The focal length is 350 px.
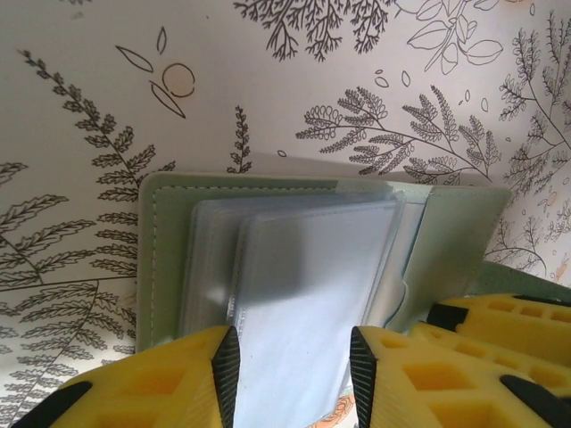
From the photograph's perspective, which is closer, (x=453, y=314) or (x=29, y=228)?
(x=29, y=228)

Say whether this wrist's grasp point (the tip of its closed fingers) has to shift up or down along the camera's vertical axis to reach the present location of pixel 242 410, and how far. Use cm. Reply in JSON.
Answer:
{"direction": "down", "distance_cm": 2.9}

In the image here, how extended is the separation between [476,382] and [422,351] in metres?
0.013

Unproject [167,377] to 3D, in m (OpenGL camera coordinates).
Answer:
(-0.025, -0.034, -0.071)

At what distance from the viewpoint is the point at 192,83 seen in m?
0.080

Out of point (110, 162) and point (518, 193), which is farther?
point (518, 193)

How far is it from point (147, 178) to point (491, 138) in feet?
0.458

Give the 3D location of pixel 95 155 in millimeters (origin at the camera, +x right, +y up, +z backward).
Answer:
(-42, 13, -76)

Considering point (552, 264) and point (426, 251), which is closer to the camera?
point (426, 251)

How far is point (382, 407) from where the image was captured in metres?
0.066

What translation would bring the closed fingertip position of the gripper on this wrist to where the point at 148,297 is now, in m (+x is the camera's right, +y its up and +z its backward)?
(-0.040, 0.012, 0.000)

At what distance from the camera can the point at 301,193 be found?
10.8 centimetres

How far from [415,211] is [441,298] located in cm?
6.2

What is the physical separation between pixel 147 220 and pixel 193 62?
3.9 cm

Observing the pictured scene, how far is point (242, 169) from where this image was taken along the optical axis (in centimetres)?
9.5

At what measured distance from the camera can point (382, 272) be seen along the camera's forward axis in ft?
0.435

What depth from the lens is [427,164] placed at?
134 millimetres

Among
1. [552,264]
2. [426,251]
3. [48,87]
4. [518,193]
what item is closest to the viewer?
[48,87]

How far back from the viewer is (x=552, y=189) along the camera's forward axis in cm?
19.9

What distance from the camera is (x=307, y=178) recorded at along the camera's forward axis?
4.21 inches

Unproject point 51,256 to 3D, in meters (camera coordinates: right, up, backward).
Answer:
(-0.054, -0.010, -0.079)

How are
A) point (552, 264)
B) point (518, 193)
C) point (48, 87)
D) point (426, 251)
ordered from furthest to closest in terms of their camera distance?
point (552, 264)
point (518, 193)
point (426, 251)
point (48, 87)

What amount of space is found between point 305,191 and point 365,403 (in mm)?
60

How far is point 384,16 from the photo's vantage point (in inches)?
3.88

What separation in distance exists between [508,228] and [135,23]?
0.199 m

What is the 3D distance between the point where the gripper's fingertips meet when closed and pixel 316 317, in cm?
2.2

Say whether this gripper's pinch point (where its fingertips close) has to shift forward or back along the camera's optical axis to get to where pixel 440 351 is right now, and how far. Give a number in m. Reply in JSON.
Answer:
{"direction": "back", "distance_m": 0.021}
